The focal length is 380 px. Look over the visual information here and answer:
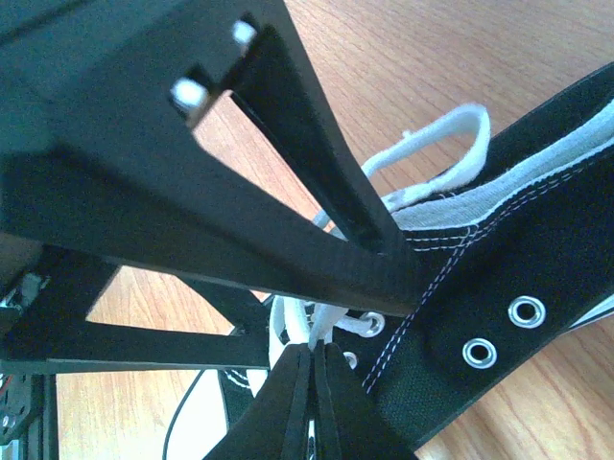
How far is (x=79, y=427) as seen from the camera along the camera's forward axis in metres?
0.290

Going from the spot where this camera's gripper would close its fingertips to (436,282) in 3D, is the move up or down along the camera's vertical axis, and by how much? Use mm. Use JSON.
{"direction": "up", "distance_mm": 17}

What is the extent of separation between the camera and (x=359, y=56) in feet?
0.716

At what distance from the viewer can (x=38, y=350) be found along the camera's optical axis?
0.094m

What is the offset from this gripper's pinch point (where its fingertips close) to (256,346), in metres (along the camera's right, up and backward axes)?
(-0.019, -0.006, -0.034)

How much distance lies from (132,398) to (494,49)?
0.983ft

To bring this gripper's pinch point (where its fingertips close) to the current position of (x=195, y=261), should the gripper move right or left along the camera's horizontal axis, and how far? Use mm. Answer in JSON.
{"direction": "left", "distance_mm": 17}

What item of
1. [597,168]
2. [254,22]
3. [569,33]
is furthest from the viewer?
[569,33]

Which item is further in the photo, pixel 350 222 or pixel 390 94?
pixel 390 94

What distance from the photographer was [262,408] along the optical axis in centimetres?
6.0

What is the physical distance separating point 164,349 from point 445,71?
0.171 m

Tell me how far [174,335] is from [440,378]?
8.2 centimetres

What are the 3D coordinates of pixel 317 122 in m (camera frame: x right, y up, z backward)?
(0.002, 0.022, -0.076)

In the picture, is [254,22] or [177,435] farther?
[177,435]

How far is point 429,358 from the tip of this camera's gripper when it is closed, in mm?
43

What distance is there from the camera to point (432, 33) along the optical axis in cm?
19.1

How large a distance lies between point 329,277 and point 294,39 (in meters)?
0.047

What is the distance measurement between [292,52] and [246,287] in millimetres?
45

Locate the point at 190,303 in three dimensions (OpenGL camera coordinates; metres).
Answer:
(-0.078, -0.049, -0.248)

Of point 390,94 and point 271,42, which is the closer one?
point 271,42

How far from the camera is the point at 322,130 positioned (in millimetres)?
77

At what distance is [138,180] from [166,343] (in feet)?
0.285

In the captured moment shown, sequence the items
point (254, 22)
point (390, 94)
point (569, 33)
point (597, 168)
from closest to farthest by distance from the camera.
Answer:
point (254, 22), point (597, 168), point (569, 33), point (390, 94)

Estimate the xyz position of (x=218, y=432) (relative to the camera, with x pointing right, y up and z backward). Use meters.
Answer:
(-0.037, -0.084, -0.154)

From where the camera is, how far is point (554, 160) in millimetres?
106

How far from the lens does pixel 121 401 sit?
0.266m

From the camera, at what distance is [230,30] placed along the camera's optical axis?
5.9 centimetres
